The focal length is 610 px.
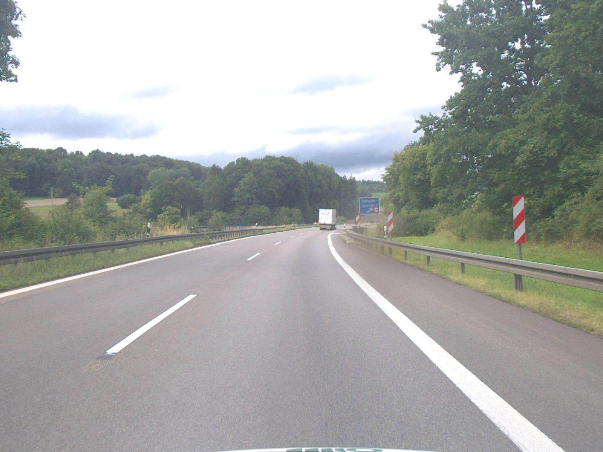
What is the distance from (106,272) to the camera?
17.9 metres

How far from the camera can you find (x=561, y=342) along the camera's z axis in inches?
315

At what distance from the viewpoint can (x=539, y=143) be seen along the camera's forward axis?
78.0ft

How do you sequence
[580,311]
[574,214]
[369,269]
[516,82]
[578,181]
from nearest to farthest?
[580,311] → [369,269] → [574,214] → [578,181] → [516,82]

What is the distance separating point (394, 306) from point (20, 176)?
54.6ft

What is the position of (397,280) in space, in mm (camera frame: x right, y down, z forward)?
(2645, 1416, 16687)

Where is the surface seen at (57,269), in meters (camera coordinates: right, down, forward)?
(-6.57, 1.11, 16.37)

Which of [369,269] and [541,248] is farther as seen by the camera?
[541,248]

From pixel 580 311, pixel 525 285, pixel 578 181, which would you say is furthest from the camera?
pixel 578 181

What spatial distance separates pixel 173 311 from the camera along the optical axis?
1034 cm

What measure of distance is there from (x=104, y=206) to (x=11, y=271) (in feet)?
100

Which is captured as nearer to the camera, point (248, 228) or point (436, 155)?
point (436, 155)

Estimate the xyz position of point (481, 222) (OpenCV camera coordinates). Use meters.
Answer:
(10.68, -0.18, 36.04)

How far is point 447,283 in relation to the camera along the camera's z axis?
15.7 meters

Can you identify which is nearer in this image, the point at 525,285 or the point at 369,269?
the point at 525,285

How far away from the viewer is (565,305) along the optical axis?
10774 millimetres

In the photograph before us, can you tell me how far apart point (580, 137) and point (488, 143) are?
450 centimetres

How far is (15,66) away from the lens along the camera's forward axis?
20.3 metres

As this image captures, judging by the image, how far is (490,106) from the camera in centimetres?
3331

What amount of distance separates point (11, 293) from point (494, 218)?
2915 cm

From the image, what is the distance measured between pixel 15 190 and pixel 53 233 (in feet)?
13.2

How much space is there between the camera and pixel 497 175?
2725cm

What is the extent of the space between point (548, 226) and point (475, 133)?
6.78 meters
